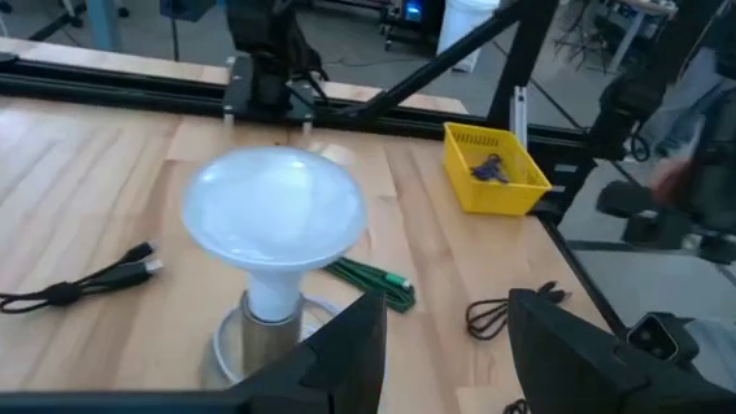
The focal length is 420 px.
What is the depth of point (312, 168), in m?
0.24
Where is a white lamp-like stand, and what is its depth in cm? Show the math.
Position in the image: (271, 205)
Endpoints: (233, 265), (365, 211)
Span in pixels = sqrt((365 - 233)**2 + (265 - 211)**2) = 143 px
True span ~ 7.3 cm
Distance from the camera = focal length * true span / span in pixels = 420 * 7.3 / 143 = 21.4 cm
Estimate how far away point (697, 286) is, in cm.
204.2
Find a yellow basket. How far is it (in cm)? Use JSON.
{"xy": [491, 196], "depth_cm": 52.9}
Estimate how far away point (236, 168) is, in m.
0.22
